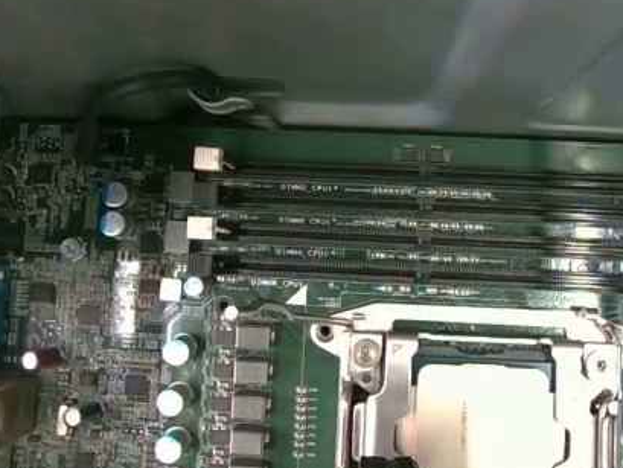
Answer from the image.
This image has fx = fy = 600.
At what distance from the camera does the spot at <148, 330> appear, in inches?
7.5 inches
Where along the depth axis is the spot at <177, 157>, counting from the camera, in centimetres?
19.3 centimetres
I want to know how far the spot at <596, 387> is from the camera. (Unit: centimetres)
17.5 centimetres
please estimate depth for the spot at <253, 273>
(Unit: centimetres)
18.8 centimetres
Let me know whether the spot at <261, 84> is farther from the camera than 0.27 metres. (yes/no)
no
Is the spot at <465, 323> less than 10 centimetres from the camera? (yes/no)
no
